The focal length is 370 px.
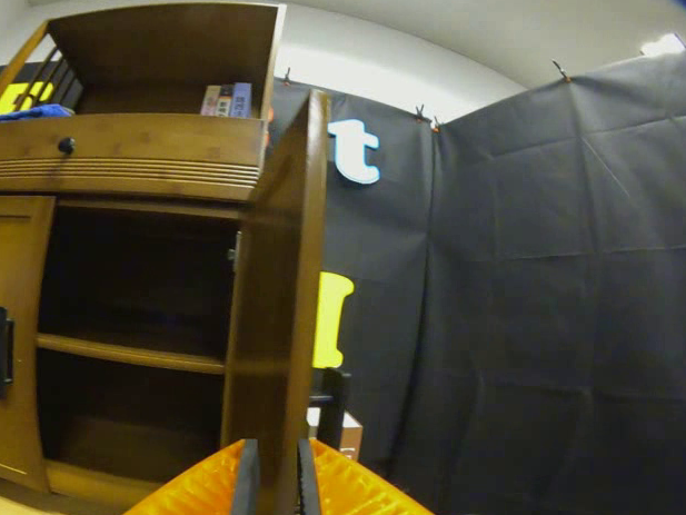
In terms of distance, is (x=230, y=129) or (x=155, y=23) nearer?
(x=230, y=129)

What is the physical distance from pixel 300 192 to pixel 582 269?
83.0cm

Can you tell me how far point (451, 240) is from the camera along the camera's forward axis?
1105 mm

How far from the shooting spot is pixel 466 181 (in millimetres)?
1106

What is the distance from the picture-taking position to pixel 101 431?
598 mm

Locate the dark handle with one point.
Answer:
(331, 409)

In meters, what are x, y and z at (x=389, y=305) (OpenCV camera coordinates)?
(0.149, 0.167, 1.104)

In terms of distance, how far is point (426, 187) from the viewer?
1.222m

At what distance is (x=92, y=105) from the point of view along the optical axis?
2.552 feet

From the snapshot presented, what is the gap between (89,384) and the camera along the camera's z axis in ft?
2.128

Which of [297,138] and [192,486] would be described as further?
[297,138]

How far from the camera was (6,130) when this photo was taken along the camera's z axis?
1.163ft

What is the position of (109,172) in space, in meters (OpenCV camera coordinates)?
(-0.312, -0.139, 0.400)

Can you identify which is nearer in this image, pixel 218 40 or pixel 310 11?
pixel 218 40

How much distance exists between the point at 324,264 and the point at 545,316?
2.124ft

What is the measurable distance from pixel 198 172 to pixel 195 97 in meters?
0.635

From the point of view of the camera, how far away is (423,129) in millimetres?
1295

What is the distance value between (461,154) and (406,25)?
4.166 feet
